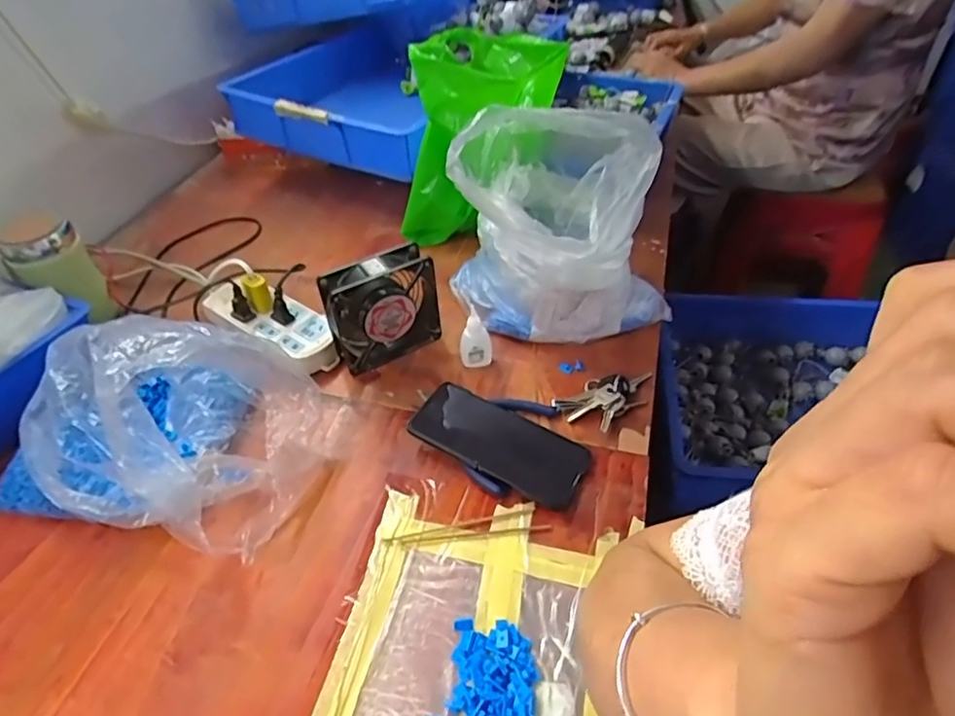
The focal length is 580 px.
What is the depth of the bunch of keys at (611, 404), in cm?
62.0
